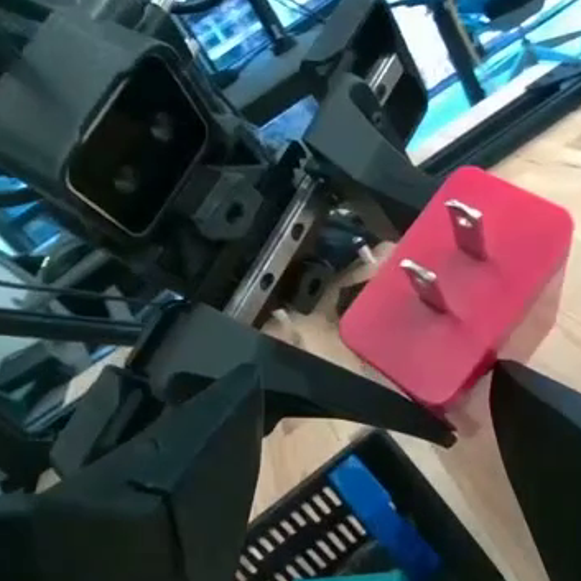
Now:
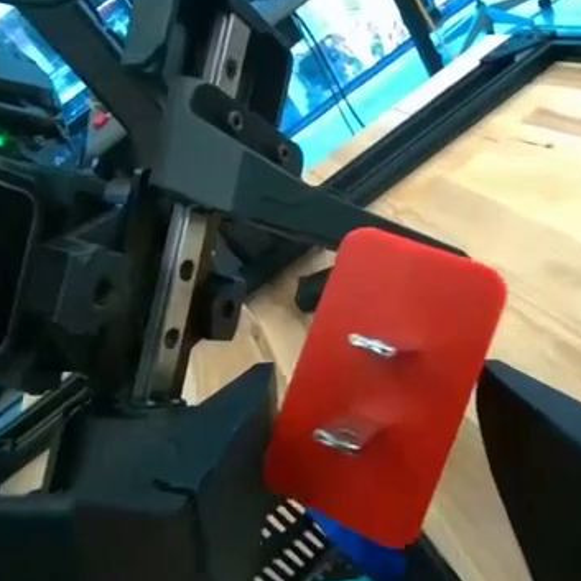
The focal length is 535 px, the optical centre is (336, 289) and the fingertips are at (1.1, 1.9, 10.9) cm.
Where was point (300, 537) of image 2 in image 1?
[333, 529]
